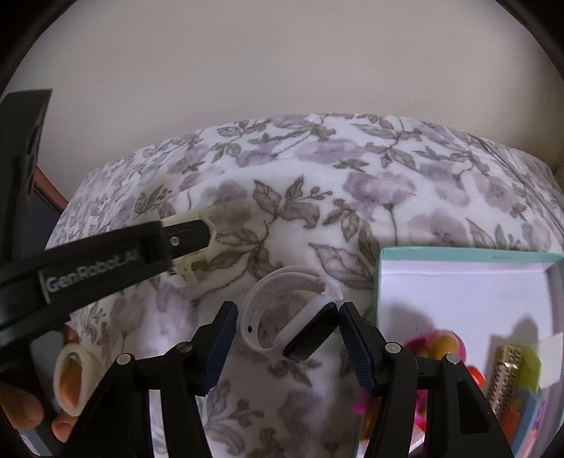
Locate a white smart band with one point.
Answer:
(282, 310)

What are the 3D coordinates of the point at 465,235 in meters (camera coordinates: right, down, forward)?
(0.159, -0.011, 0.143)

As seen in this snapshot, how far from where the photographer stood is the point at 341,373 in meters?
0.123

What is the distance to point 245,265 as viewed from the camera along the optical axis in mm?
177

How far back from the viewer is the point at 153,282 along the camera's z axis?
190 millimetres

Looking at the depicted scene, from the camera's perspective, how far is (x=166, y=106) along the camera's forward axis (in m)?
0.308

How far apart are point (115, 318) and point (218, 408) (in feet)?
0.517

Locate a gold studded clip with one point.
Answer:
[506, 373]

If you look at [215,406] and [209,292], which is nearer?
[215,406]

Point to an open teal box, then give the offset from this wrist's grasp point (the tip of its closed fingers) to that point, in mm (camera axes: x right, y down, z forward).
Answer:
(440, 254), offset (104, -33, -9)

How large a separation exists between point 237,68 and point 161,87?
0.162 m

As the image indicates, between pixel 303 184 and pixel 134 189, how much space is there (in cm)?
29.3

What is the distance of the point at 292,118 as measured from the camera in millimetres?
279

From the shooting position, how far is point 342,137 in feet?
0.765

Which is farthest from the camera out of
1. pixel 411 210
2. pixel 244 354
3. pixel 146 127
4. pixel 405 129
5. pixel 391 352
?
pixel 146 127

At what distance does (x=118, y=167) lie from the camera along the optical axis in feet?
1.264

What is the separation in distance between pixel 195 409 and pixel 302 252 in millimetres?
137

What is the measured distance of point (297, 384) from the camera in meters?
0.125

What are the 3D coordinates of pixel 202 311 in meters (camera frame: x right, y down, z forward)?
(-0.068, 0.052, 0.165)

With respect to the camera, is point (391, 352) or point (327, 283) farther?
point (327, 283)
